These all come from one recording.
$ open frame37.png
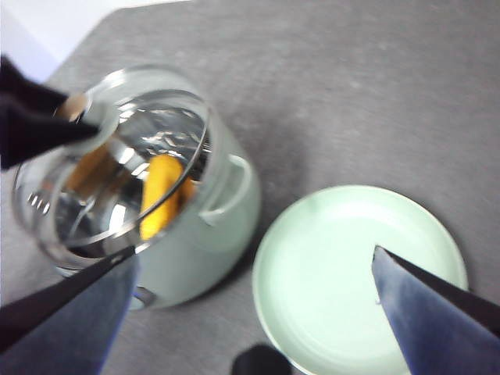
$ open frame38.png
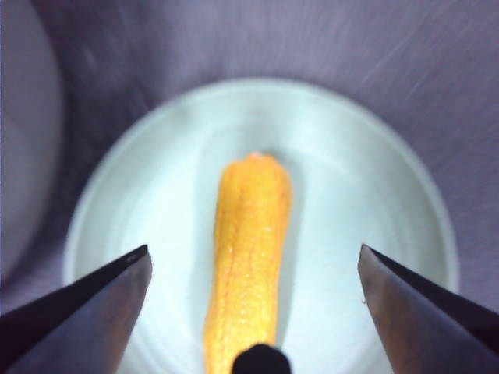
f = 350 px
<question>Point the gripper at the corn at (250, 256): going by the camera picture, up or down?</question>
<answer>Down</answer>
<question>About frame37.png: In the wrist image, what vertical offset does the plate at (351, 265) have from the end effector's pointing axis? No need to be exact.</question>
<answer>14 cm down</answer>
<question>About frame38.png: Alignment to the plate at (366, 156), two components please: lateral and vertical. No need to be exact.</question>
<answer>6 cm right, 2 cm up</answer>
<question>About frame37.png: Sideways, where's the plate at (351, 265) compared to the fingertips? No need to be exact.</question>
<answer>10 cm right</answer>
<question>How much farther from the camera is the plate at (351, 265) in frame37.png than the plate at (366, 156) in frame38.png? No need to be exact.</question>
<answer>17 cm</answer>
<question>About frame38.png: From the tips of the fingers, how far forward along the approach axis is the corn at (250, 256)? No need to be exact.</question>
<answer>3 cm</answer>
